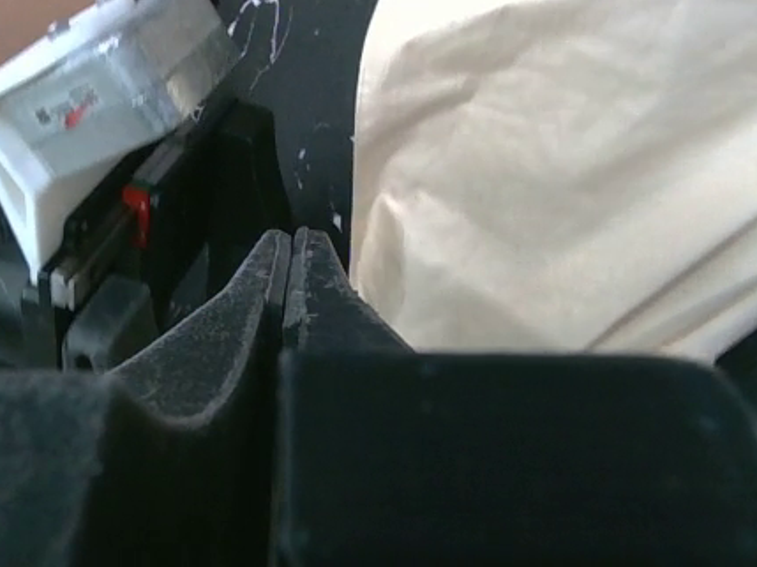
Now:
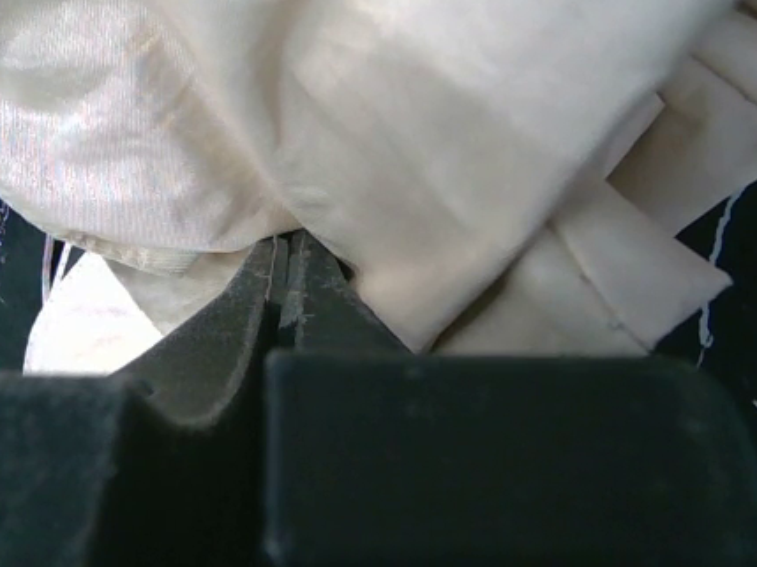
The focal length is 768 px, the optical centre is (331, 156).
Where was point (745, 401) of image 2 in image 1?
out of view
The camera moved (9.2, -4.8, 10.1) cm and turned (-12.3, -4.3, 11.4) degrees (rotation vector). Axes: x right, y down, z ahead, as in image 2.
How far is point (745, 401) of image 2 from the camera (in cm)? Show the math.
Match in image 1: out of view, so can't triangulate
Estimated depth ≈ 10.6 cm
